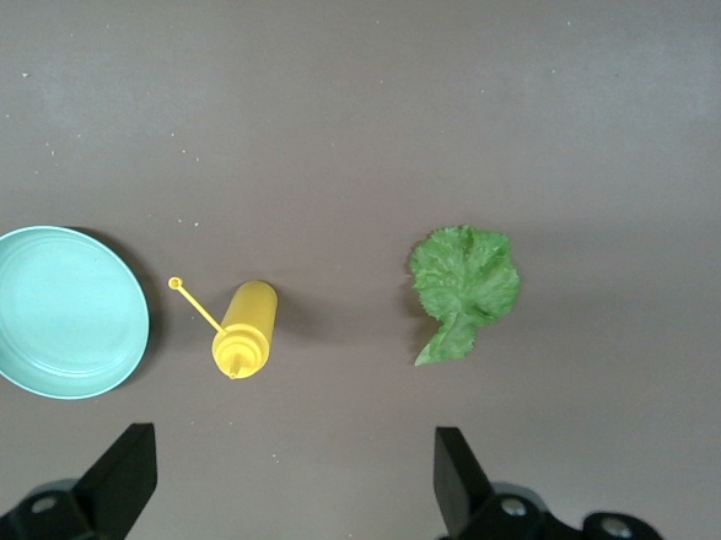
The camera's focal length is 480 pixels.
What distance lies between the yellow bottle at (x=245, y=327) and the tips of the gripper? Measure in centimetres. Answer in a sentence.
The distance separating the yellow bottle at (x=245, y=327) from the fingertips is 24 centimetres.
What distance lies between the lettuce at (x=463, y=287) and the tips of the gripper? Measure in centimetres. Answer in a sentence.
The distance separating the lettuce at (x=463, y=287) from the fingertips is 38 centimetres.
